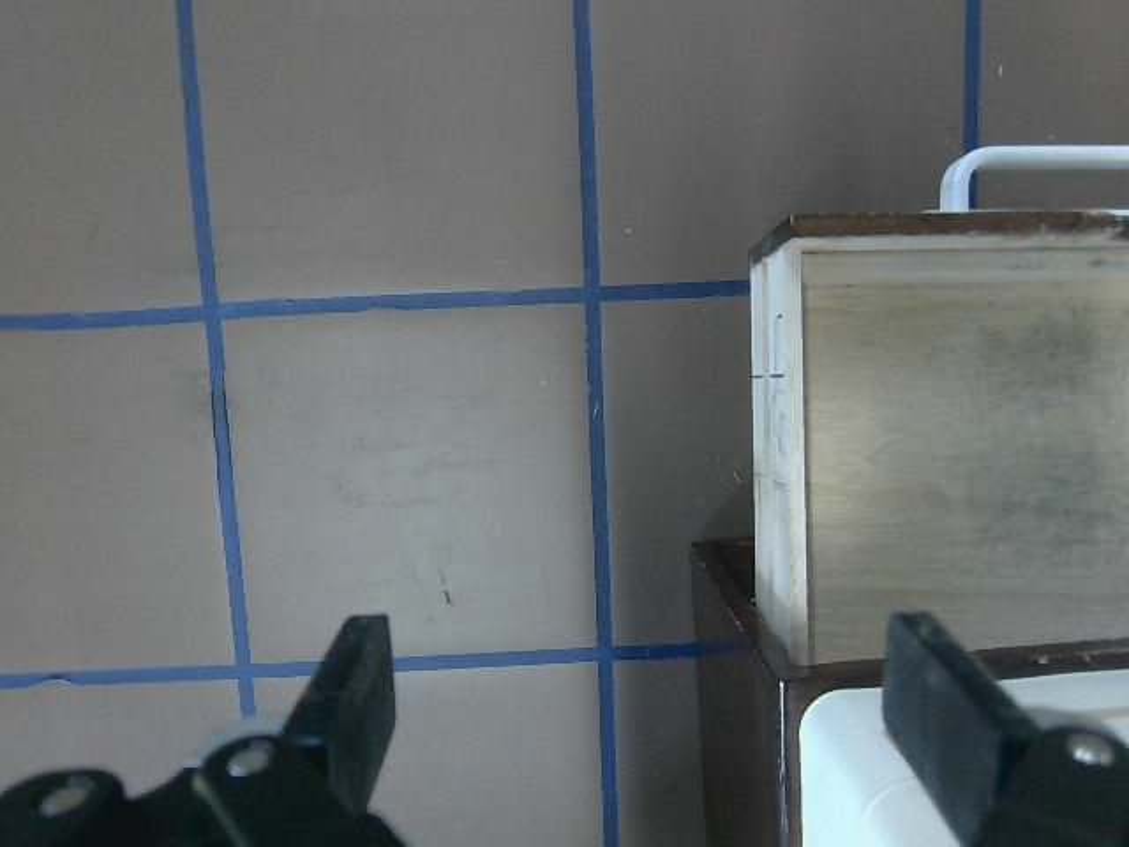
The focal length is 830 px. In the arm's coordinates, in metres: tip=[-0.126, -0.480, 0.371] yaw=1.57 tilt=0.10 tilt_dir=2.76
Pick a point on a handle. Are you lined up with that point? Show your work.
Handle: at (1055, 157)
Spot straight below the gripper: (588, 417)
Offset right in the picture ≈ 0.209 m
Offset up in the picture ≈ 0.131 m
Picture right, in the arm's axes = (cos(yaw), sin(yaw)) = (cos(1.57), sin(1.57)) = (0.001, 1.000)
Picture up, in the arm's axes = (-sin(yaw), cos(yaw)) = (-1.000, 0.001)
Move = offset right × picture right + offset up × picture up = 0.209 × (0.001, 1.000) + 0.131 × (-1.000, 0.001) = (-0.131, 0.209) m
Target = tip + move = (-0.126, -0.480) + (-0.131, 0.209) = (-0.257, -0.271) m
Distance to move = √((-0.131)² + 0.209²) = 0.247 m
Lined up (within 0.02 m)? 0.247 ≥ 0.02, so no
